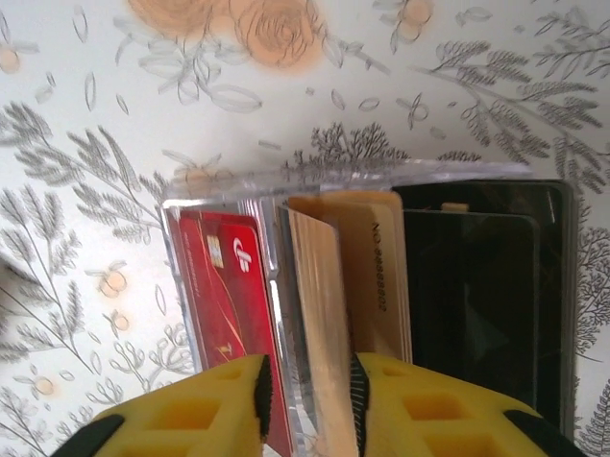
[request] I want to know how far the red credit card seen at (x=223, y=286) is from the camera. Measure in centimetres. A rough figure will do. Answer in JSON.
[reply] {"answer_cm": 13}
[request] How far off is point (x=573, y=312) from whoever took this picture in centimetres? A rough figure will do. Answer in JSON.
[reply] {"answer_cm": 8}
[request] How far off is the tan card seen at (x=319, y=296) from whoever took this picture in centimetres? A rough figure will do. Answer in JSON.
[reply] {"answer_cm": 10}
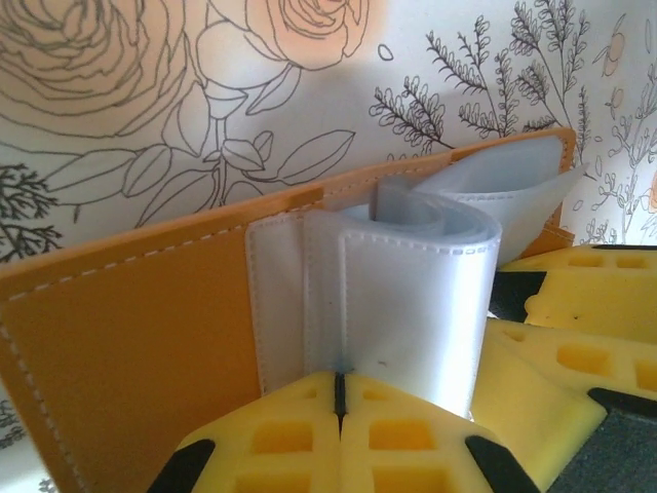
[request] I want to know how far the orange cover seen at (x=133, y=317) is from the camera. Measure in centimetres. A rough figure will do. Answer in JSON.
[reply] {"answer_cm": 7}
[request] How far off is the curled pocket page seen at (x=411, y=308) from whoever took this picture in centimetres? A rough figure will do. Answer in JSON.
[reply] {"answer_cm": 7}
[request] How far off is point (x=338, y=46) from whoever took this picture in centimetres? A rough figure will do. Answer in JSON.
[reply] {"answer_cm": 8}
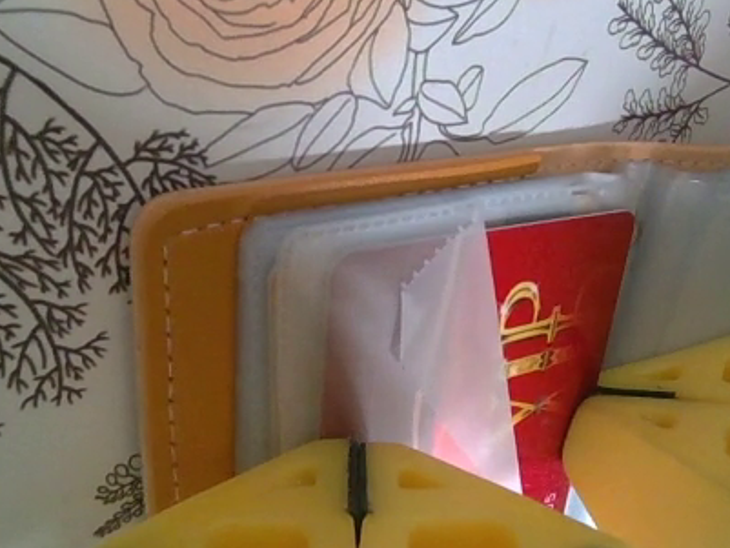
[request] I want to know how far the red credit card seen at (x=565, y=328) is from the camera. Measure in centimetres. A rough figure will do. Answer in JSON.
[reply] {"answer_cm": 11}
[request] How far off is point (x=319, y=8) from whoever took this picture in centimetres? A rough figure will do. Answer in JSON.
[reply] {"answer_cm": 8}
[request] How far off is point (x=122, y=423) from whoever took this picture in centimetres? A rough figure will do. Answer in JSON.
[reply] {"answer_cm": 9}
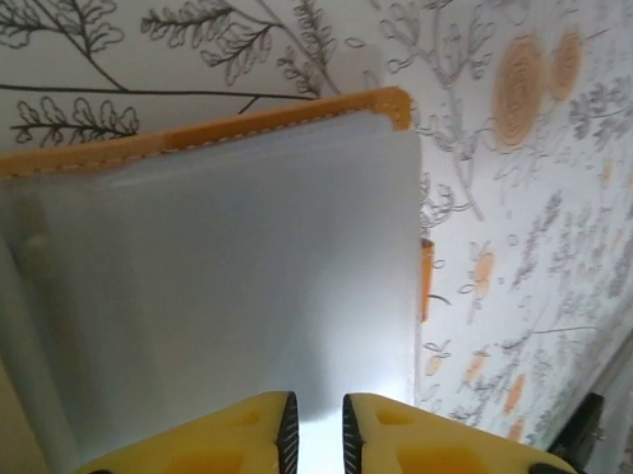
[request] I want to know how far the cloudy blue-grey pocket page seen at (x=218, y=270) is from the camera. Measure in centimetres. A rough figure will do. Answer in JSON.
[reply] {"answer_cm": 9}
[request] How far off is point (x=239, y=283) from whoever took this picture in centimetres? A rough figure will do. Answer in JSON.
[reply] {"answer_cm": 9}
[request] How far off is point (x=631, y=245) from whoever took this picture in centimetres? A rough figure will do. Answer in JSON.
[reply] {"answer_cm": 37}
